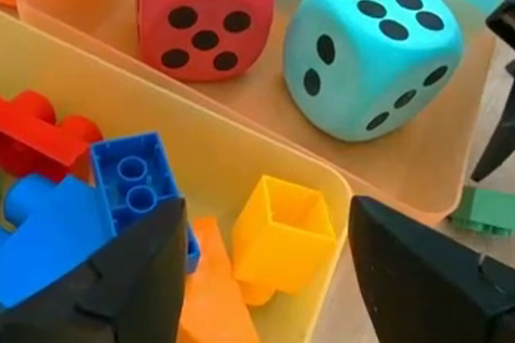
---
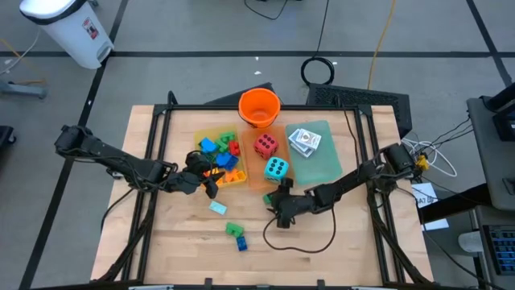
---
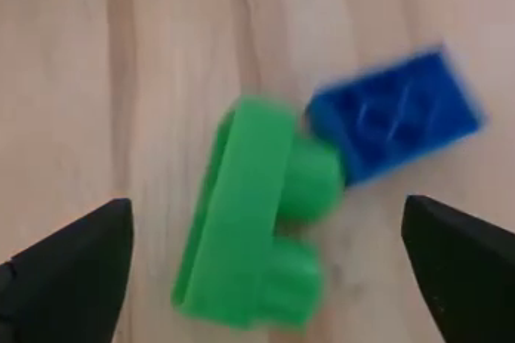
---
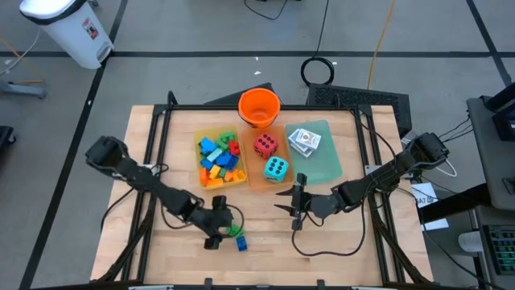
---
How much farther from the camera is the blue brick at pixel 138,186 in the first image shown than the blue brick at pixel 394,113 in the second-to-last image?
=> 4.2 cm
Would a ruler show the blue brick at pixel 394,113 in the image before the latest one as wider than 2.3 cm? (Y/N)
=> Y
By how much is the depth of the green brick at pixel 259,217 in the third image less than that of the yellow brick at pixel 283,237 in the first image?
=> 5.2 cm
